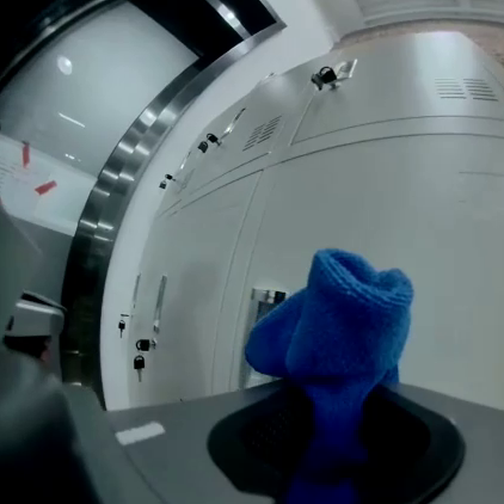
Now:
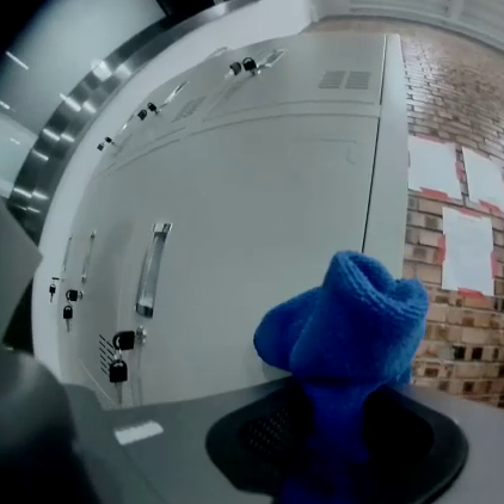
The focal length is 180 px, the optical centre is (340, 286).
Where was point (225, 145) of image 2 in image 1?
[348, 176]
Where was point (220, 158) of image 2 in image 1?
[348, 195]
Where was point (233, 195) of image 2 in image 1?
[397, 258]
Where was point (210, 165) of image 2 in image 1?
[335, 205]
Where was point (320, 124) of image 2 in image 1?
[484, 153]
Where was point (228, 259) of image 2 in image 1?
[412, 364]
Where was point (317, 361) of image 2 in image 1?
on the gripper
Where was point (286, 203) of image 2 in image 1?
[491, 279]
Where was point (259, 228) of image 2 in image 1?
[459, 319]
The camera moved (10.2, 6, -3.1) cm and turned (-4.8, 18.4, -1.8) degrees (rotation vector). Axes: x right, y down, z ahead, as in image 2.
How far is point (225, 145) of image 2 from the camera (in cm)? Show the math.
Match in image 1: (348, 176)
Lens distortion: too large to triangulate
Depth: about 15.9 cm
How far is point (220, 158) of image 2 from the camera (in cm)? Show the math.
Match in image 1: (348, 195)
Lens distortion: too large to triangulate
Depth: about 15.6 cm
